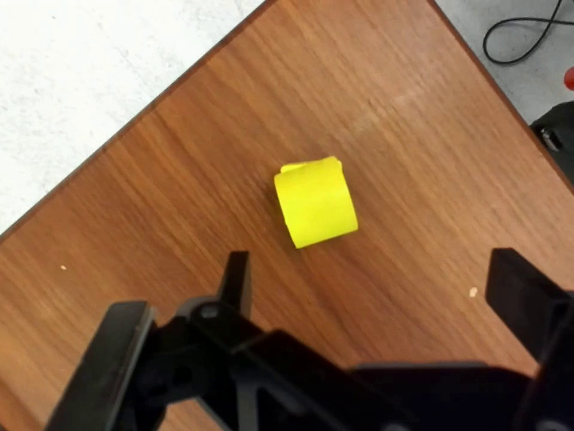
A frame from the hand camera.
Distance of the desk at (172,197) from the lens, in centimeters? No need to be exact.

Around 24 centimeters

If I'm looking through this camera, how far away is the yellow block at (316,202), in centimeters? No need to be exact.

Around 19 centimeters

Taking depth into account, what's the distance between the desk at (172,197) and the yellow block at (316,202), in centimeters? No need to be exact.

Around 9 centimeters

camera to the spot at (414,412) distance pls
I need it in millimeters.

Around 78 millimeters

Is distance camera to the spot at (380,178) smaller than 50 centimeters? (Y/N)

Y

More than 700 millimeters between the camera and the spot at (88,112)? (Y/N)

Y

